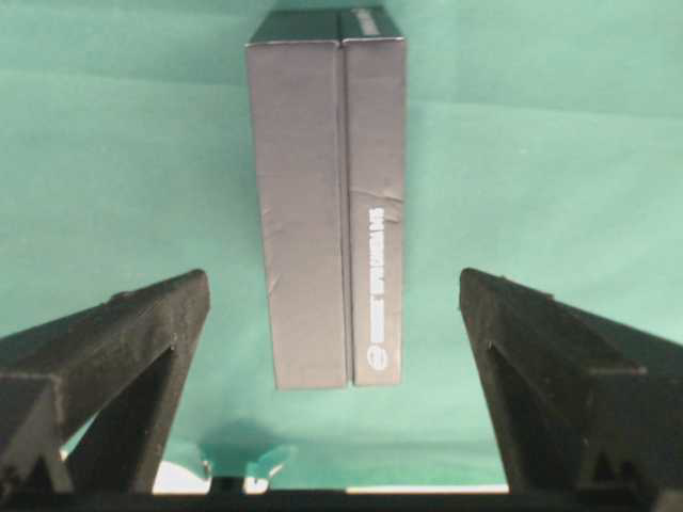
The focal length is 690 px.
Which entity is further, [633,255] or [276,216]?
[633,255]

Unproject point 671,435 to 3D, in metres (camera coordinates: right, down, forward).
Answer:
(0.038, 0.019, 0.078)

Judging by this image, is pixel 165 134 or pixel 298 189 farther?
pixel 165 134

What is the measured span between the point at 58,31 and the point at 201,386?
202mm

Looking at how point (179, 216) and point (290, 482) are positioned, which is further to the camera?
point (290, 482)

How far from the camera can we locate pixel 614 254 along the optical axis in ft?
1.20

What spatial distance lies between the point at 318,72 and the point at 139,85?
0.412ft

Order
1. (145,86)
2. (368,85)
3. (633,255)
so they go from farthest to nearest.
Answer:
(633,255) > (145,86) > (368,85)

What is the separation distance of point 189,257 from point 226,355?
0.06 m

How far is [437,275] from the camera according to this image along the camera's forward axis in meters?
0.37

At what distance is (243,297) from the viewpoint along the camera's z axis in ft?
1.24

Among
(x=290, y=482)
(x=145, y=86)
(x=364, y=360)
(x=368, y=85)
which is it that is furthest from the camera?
(x=290, y=482)

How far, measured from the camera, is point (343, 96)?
0.24 meters

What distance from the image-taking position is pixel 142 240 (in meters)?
0.36

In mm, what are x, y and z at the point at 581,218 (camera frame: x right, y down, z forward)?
(125, -25, 357)

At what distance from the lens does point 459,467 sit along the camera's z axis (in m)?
0.43

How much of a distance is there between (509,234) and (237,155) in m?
0.14

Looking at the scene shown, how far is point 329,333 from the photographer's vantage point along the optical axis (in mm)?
285

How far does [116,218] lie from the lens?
356 millimetres

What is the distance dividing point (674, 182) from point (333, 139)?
19.9 cm

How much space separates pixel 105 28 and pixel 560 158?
0.22 meters

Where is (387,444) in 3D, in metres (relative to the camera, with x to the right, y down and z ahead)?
(0.031, 0.108, 0.421)

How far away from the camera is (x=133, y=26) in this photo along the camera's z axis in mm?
314
